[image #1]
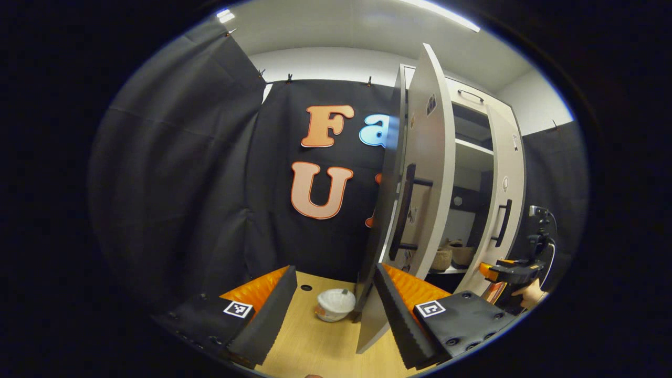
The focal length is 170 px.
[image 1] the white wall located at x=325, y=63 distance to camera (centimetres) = 95.4
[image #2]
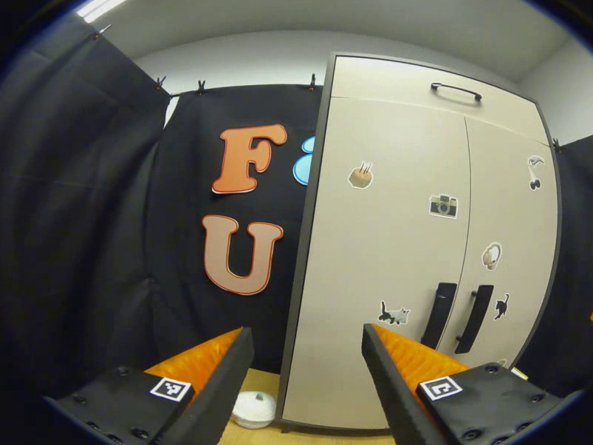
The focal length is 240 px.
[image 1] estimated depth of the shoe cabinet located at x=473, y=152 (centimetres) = 44.0
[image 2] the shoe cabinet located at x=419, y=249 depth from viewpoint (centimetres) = 34.0
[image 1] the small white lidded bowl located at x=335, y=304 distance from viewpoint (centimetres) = 42.4
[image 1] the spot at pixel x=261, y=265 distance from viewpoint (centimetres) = 83.0
